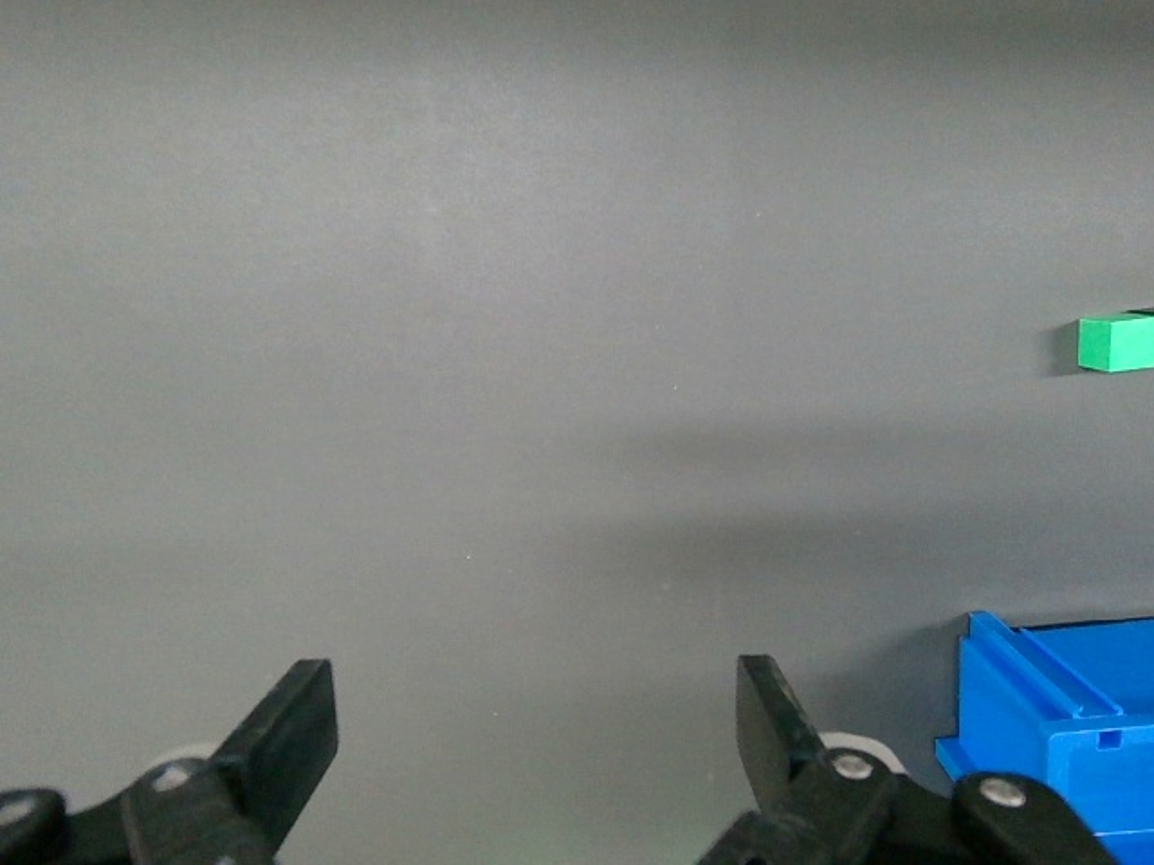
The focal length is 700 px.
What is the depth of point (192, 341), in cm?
52.3
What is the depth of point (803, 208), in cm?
49.5
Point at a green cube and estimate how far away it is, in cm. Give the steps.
Location: (1118, 345)
Edges: (1116, 316), (1116, 372)
Size in the image = 372 - 316 = 56 px
Real size ≈ 3.9 cm
Distance = focal length × real size / size in the image = 700 × 3.9 / 56 = 48.8 cm
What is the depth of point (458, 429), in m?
0.534
